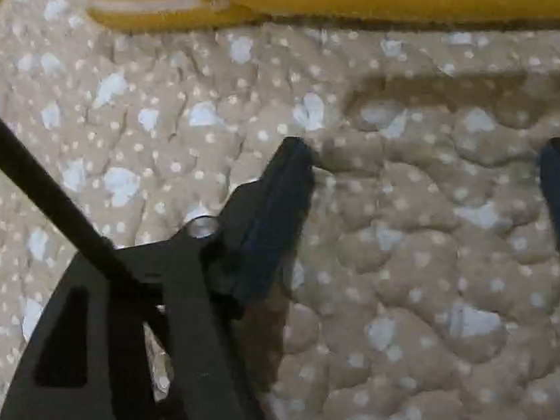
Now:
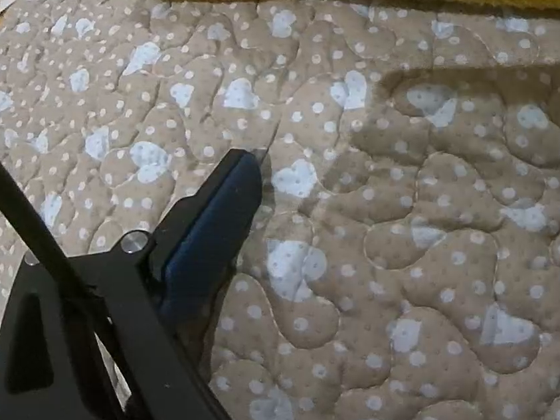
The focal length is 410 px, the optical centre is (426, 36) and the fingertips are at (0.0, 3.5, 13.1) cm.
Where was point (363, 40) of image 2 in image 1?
[318, 62]
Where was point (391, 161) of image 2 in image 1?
[350, 175]
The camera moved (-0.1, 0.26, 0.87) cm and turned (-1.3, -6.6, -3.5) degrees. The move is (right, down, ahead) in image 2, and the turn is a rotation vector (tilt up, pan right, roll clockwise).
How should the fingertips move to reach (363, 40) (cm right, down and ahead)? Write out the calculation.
Match in image 1: (318, 62)
Lens distortion: small
Without the rotation = (318, 62) rotated by (1.3, 6.6, 3.5) degrees = (366, 47)
Shift in y = 47 − 40 = 7 px, too small to triangulate
Depth ≈ 13.6 cm
Right of the camera = (x − centre x) × depth ÷ focal length = (363 − 426) × 13.6 ÷ 410 = -2.1 cm
Down from the camera = (y − centre y) × depth ÷ focal length = (40 − 36) × 13.6 ÷ 410 = 0.1 cm
From the fingertips = (right, down, depth) − fingertips = (-2.1, 0.1, 13.6) − (0.0, 3.5, 13.1) = (-2.1, -3.4, 0.5) cm
Between the fingers? no
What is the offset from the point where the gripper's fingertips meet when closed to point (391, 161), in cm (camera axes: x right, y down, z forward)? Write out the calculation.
Match in image 1: (350, 175)
Lens distortion: small
Without the rotation = (350, 175) rotated by (1.3, 6.6, 3.5) degrees = (391, 159)
Shift in y = 159 − 161 = -2 px, too small to triangulate
Depth ≈ 10.6 cm
Right of the camera ≈ -1.0 cm
Down from the camera ≈ 3.4 cm
From the fingertips = (right, down, depth) − fingertips = (-1.0, 3.4, 10.6) − (0.0, 3.5, 13.1) = (-1.0, -0.1, -2.5) cm
Between the fingers? yes
